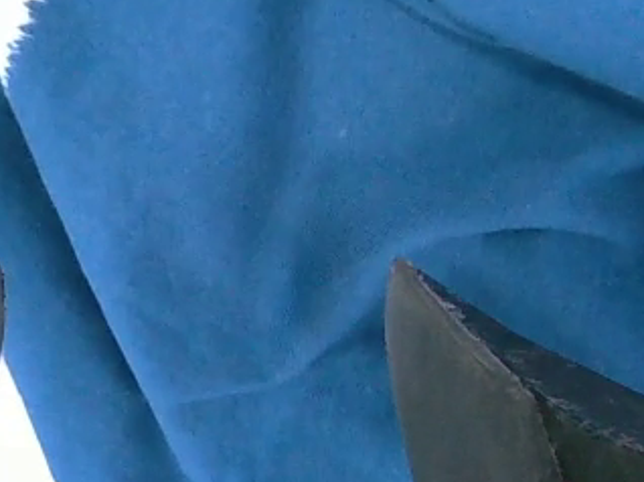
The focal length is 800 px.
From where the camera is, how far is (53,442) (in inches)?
9.18

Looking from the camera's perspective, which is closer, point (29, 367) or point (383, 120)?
point (383, 120)

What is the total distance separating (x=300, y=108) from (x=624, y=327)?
0.098m

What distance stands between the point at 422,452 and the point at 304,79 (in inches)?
3.96

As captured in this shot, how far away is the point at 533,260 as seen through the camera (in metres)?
0.208

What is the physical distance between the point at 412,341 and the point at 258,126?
0.084 m

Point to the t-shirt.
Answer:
(406, 7)

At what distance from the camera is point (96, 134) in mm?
197

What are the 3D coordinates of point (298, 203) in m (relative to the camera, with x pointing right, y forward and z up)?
(-0.006, 0.207, 0.010)

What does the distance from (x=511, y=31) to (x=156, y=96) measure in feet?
0.278

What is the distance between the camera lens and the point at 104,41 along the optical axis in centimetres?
19.1

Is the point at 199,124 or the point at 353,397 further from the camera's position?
the point at 353,397

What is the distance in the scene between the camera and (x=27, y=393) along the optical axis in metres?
0.227

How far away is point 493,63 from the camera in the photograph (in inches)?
7.47

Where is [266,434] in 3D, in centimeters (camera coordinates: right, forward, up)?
(-1.7, 23.6, -5.6)

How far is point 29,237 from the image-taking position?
0.696 feet

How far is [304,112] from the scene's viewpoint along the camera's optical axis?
7.80 inches
